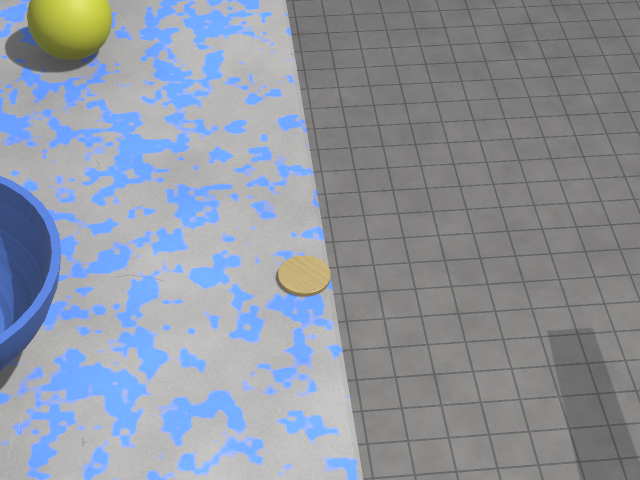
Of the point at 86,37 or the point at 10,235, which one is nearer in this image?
the point at 10,235

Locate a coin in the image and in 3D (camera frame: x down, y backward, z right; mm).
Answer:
(304, 275), at (13, -460, -6)

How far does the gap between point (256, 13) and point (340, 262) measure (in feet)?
3.465

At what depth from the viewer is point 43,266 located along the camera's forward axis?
0.430 m

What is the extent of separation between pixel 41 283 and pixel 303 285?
3.61 inches

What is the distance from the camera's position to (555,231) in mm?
1676

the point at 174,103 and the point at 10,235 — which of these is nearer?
the point at 10,235

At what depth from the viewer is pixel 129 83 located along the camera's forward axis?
0.541m

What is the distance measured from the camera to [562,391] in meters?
1.484

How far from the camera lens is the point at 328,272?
46.1cm

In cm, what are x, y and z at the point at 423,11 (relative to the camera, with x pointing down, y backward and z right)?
(-36.2, -203.0, 16.4)

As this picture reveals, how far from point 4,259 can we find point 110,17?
0.140 m

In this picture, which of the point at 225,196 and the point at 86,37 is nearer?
the point at 225,196

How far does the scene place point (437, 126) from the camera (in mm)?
1825

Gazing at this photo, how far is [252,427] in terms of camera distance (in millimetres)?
413

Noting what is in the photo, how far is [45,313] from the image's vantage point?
1.333 feet

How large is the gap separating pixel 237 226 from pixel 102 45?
119 mm

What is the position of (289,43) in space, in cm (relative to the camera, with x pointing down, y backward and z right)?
(-8.7, -56.4, -1.3)
